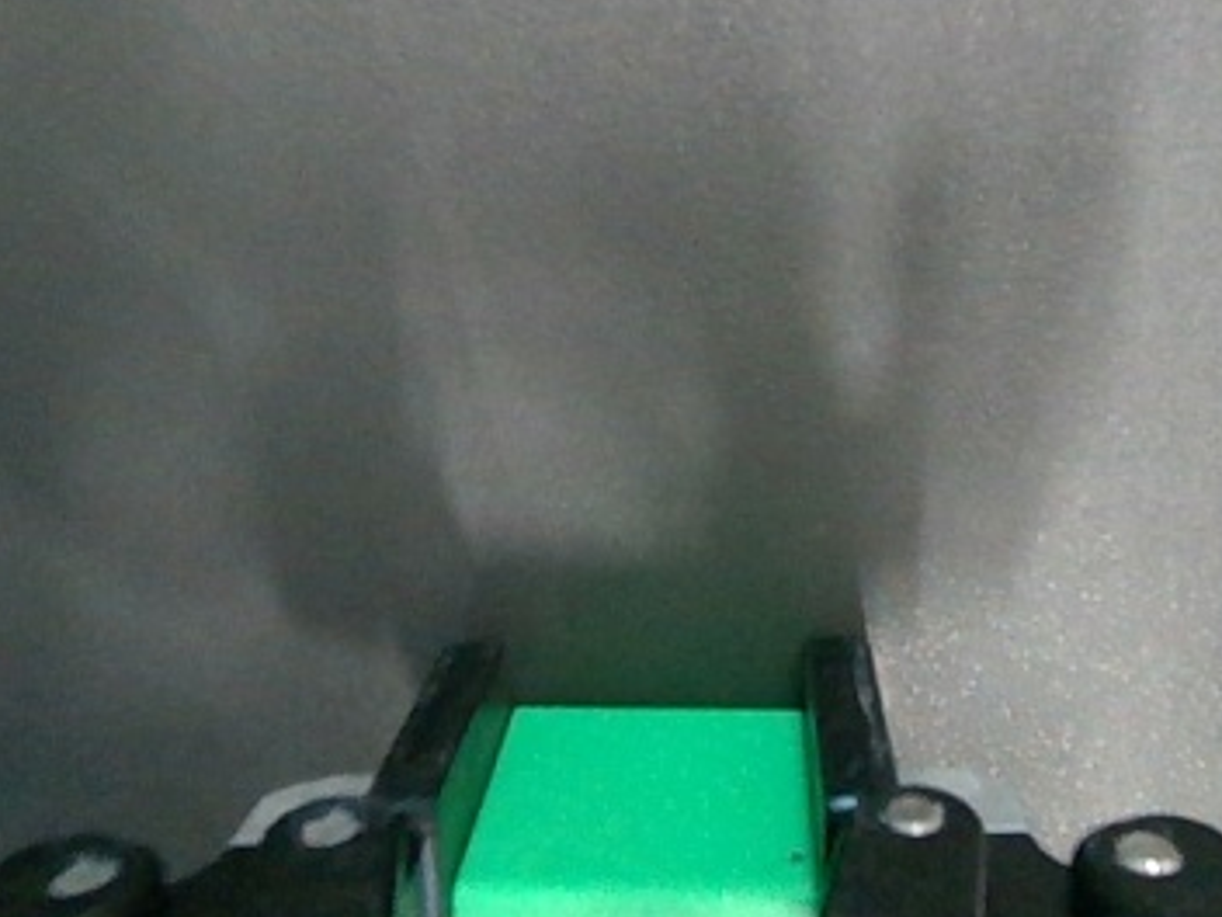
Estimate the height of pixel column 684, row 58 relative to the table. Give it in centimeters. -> Pixel column 684, row 58 is 0.0 centimeters above the table.
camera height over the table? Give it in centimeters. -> The lens's height over the table is 14.2 centimeters.
